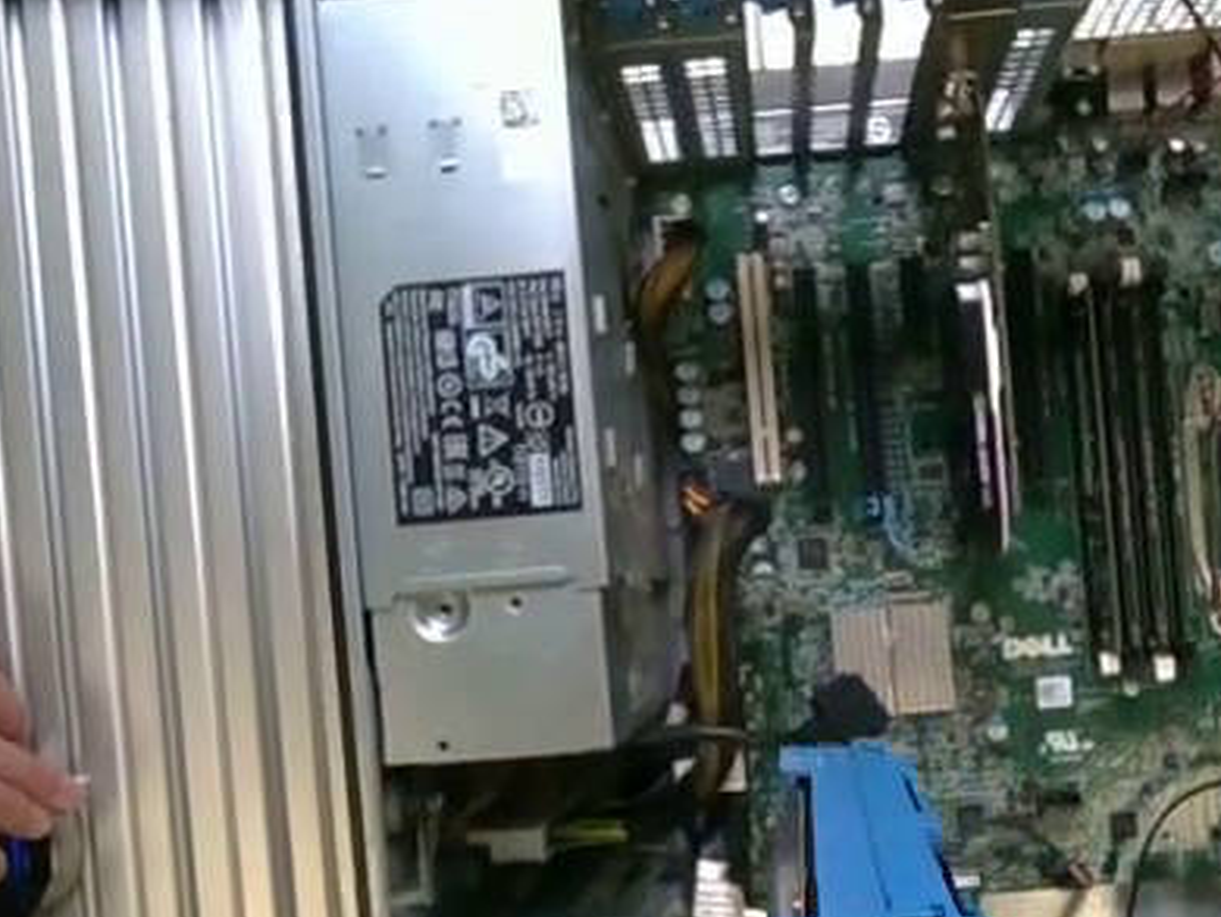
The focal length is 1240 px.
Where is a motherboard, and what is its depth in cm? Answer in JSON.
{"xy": [1147, 496], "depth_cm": 46.6}
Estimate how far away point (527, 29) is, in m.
0.327
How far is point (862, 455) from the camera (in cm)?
47.1
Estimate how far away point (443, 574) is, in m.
0.330
